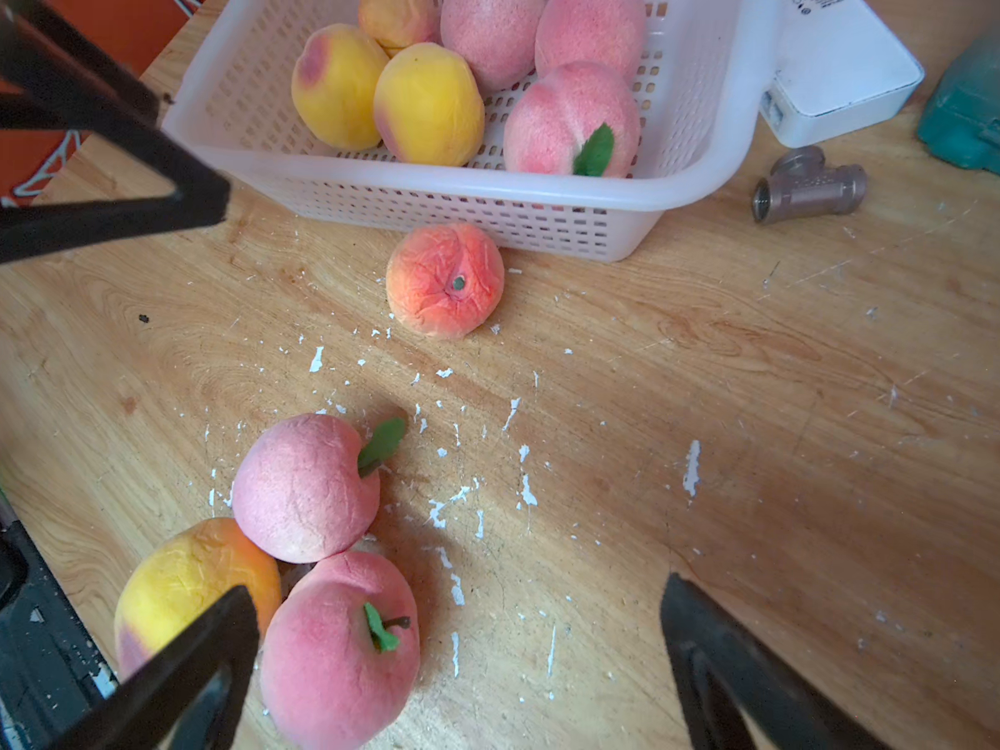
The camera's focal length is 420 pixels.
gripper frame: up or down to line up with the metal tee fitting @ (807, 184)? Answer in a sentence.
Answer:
In the end effector's frame, pointing straight at the metal tee fitting @ (807, 184) requires the gripper to move up.
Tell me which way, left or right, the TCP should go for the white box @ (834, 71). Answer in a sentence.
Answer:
Aligning the TCP with the white box @ (834, 71) requires a shift to the right.
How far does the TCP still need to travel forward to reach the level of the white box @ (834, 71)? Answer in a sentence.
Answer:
The axial distance from the jaws to the white box @ (834, 71) is 247 mm.
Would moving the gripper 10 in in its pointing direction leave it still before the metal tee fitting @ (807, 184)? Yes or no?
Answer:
no
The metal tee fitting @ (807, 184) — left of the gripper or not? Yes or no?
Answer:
no
